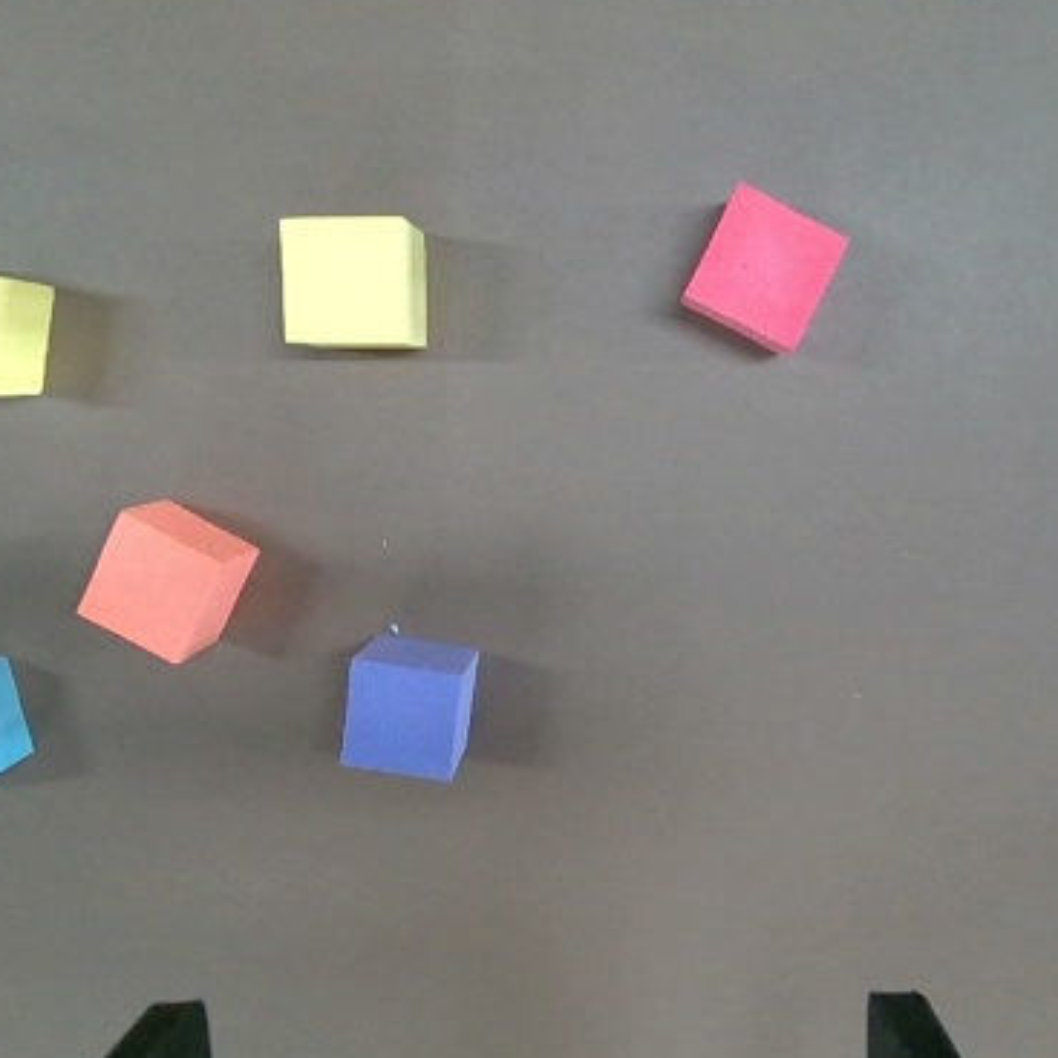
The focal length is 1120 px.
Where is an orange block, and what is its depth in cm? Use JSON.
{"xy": [168, 578], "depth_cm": 57.7}
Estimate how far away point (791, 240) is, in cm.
53.9
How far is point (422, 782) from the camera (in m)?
0.660
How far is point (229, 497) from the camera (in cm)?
62.9
